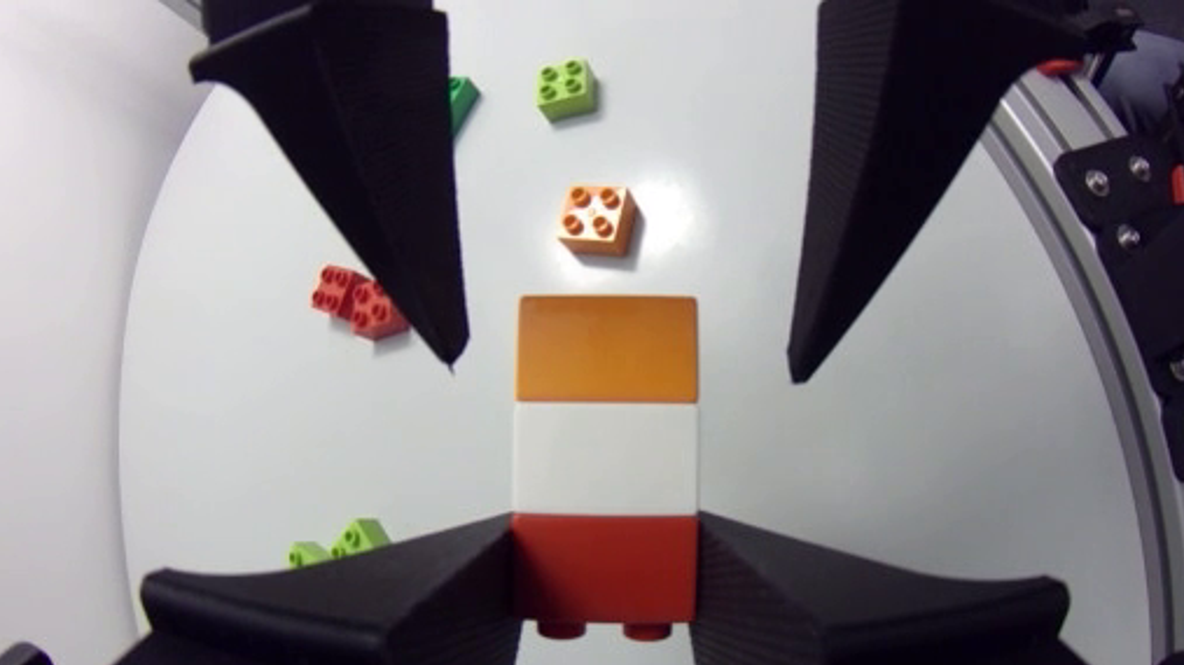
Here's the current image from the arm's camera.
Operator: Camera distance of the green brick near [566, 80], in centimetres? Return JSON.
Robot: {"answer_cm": 28.0}
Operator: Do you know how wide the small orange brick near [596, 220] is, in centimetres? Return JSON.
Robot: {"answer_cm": 3.7}
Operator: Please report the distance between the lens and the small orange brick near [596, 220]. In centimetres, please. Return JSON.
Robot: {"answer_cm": 25.1}
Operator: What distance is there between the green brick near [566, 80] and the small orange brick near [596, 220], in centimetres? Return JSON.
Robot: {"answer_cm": 10.6}
